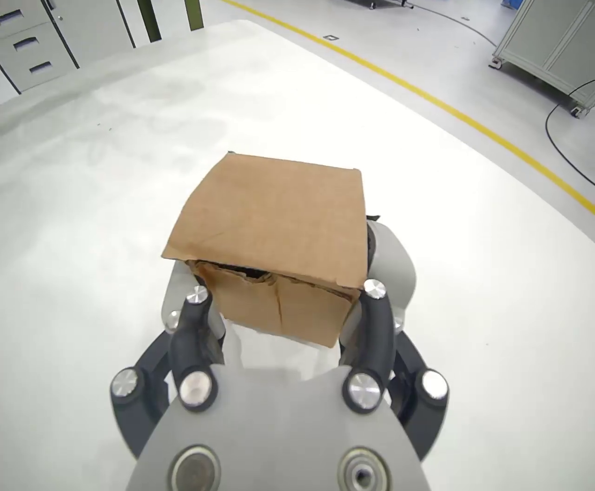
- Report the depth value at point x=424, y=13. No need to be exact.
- 2.47 m.
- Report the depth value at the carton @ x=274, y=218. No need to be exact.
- 0.09 m.
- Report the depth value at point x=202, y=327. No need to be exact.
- 0.08 m.
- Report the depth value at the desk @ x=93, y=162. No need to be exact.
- 0.24 m.
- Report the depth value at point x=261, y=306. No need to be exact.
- 0.11 m.
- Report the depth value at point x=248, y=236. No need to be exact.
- 0.09 m.
